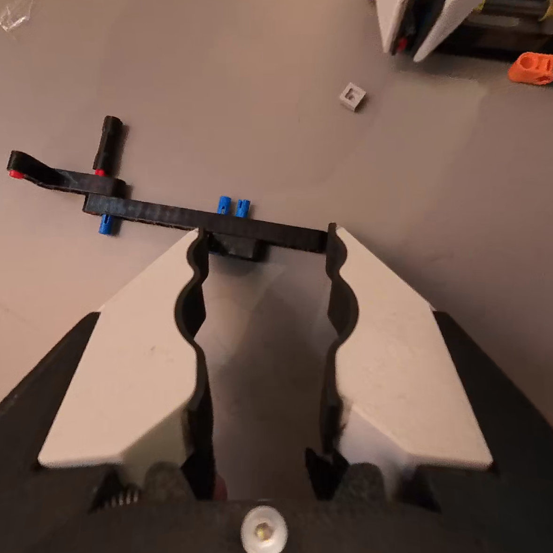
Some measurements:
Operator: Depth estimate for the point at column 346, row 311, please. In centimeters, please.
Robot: Maybe 9.9 cm.
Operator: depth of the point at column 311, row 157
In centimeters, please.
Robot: Roughly 15.9 cm.
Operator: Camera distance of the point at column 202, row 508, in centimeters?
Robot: 5.2 cm, roughly.
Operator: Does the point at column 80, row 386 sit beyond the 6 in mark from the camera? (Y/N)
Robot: N
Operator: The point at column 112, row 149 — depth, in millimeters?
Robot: Roughly 160 mm.
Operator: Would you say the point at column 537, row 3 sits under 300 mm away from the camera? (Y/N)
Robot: Y
